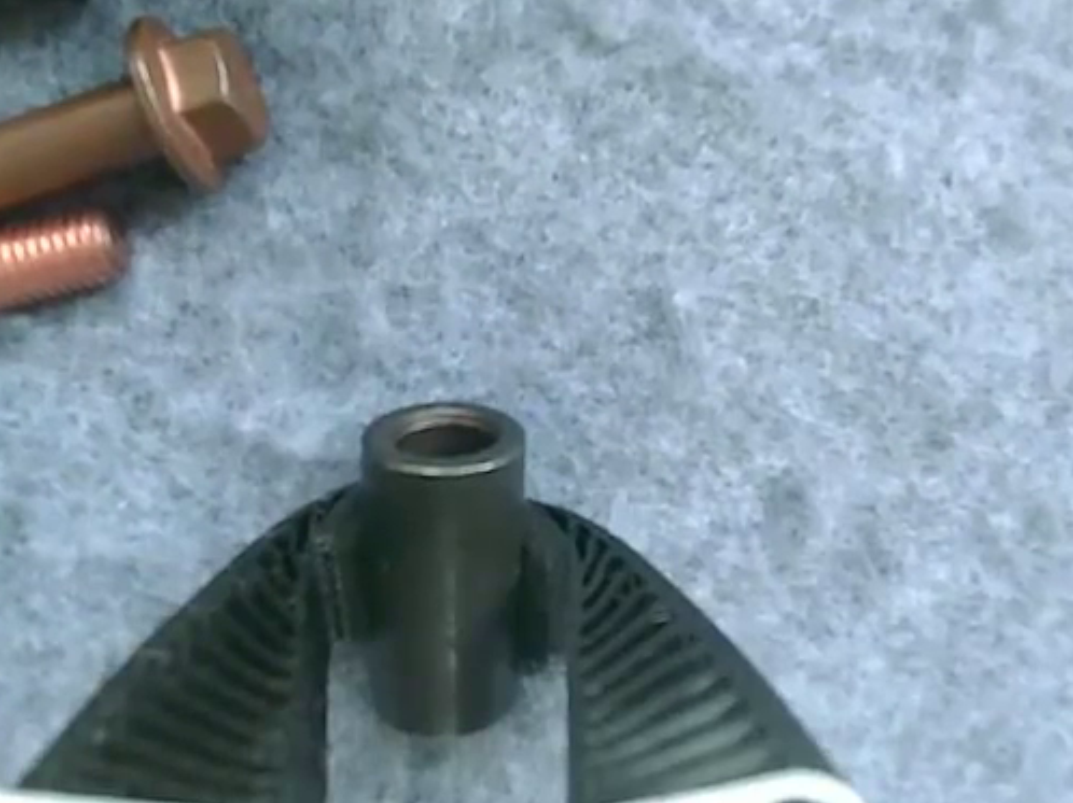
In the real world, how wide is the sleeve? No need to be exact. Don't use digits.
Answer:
Two centimetres.
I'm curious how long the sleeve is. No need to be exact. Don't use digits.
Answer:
Four centimetres.
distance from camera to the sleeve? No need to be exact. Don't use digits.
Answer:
Eleven centimetres.
